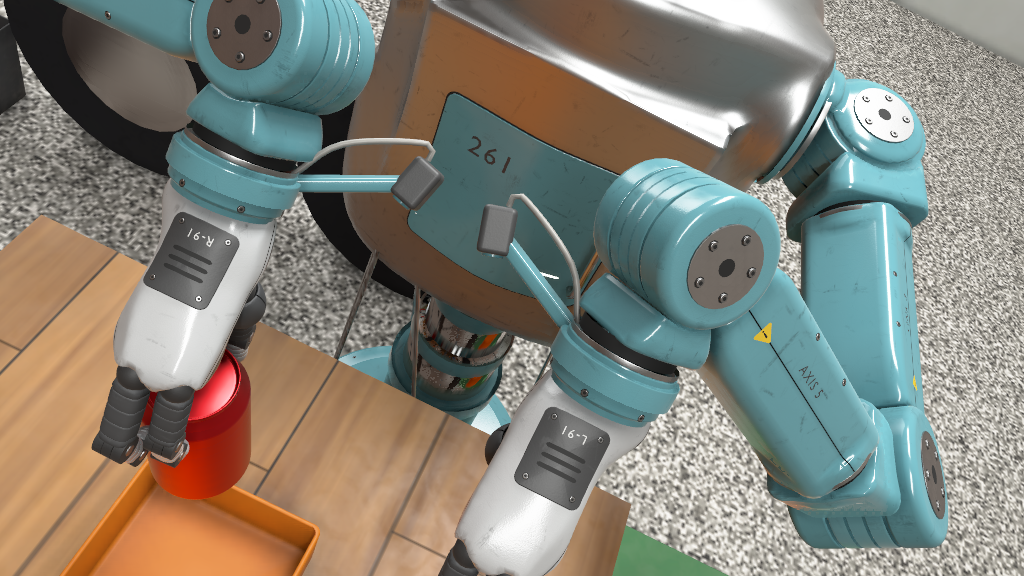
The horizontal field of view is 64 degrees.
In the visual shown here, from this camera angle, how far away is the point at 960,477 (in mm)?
2227

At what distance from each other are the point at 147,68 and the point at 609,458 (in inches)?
65.83

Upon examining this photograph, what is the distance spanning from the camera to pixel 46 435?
742 millimetres

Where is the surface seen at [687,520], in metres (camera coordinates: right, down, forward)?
(0.403, 0.533, 1.887)

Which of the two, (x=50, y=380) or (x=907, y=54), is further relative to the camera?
(x=907, y=54)

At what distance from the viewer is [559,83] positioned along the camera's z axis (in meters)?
0.681

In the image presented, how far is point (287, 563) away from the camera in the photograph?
738mm

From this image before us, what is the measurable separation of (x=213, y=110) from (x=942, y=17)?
4274 mm

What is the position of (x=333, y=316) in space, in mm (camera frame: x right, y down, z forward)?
(-416, 66, 1919)

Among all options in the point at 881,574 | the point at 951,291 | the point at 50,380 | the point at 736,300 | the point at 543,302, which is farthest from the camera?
the point at 951,291

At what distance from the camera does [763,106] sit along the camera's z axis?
2.215ft

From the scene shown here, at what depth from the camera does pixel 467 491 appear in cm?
83.5

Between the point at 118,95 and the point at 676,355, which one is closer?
the point at 676,355

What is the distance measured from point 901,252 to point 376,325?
1449 mm

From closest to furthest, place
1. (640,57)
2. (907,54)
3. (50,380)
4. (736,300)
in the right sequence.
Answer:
(736,300)
(640,57)
(50,380)
(907,54)

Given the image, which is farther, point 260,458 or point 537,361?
point 537,361

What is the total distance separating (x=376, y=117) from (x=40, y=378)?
15.79 inches

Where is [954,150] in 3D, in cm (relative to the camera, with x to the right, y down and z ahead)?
(174.9, -54.3, 325.1)

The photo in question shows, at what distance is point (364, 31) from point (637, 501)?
5.340ft

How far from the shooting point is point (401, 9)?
2.392 feet

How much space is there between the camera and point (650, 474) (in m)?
1.930

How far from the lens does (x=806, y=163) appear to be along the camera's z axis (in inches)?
27.85

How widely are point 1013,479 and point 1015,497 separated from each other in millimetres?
58
